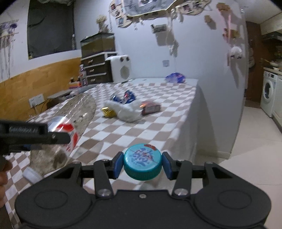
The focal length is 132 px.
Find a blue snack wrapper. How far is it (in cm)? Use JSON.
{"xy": [125, 97], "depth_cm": 49.0}
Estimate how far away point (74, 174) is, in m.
0.070
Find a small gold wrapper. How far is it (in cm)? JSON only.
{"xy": [108, 111], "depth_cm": 42.8}
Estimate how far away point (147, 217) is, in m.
0.040
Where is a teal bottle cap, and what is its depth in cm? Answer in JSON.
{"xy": [142, 162], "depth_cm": 12.0}
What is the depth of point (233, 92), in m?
0.843
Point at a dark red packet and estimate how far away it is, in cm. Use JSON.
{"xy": [151, 108], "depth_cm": 41.9}
